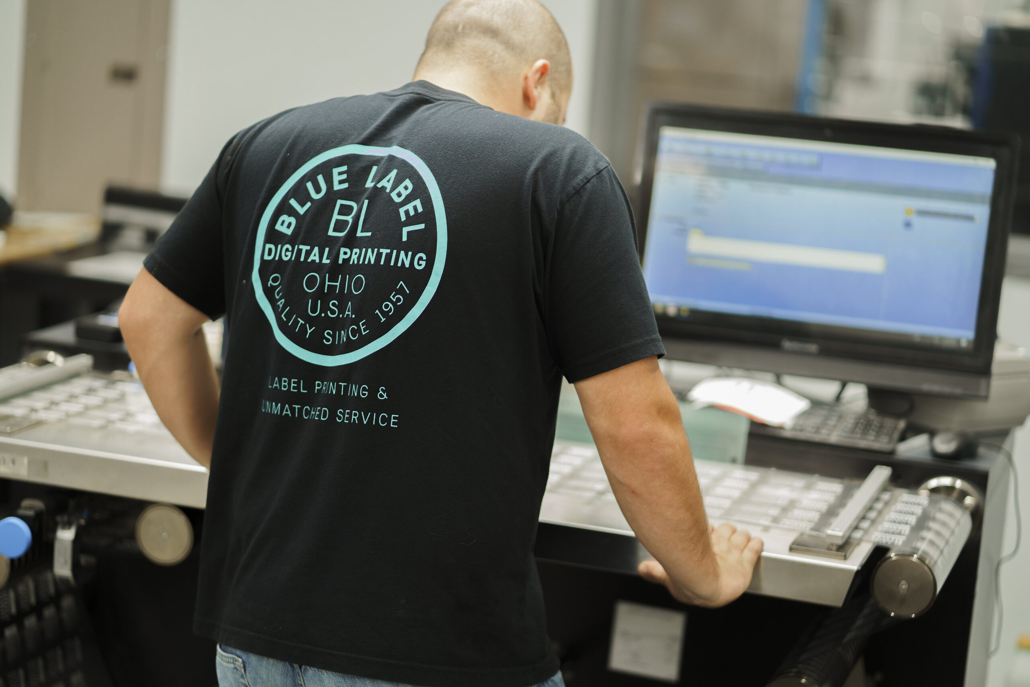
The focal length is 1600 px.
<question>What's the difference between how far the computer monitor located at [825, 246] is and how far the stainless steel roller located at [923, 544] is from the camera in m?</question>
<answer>0.45</answer>
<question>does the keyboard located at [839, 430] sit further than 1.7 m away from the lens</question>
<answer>yep</answer>
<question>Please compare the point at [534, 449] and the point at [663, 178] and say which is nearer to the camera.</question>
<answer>point at [534, 449]</answer>
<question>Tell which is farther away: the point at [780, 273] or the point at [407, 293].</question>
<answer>point at [780, 273]</answer>
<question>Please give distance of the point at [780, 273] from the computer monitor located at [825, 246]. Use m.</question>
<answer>0.07</answer>
